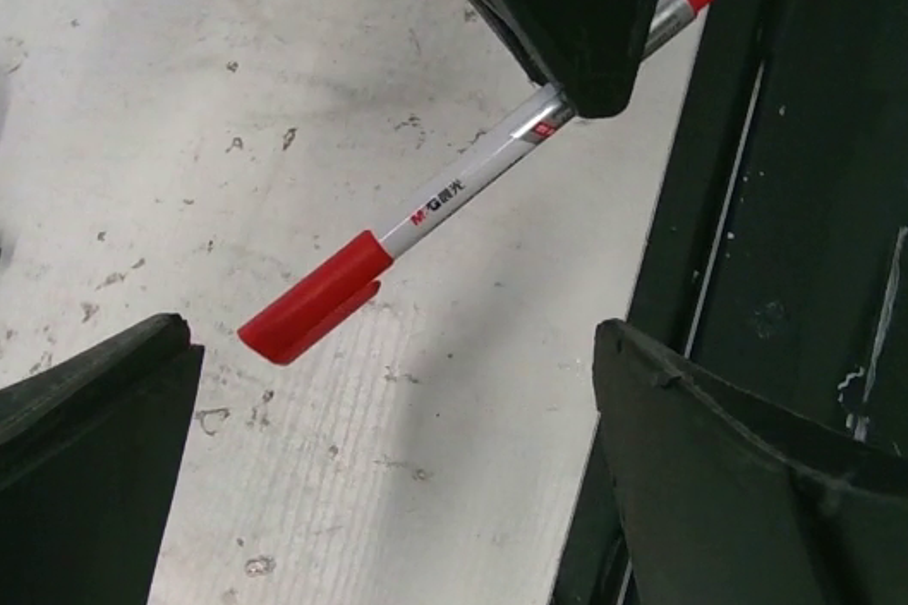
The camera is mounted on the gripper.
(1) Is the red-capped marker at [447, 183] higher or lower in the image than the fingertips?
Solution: Higher.
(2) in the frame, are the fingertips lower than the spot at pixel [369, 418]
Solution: Nope.
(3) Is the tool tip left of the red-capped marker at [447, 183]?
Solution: Yep.
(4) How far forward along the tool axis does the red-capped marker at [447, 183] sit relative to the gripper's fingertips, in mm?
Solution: 42
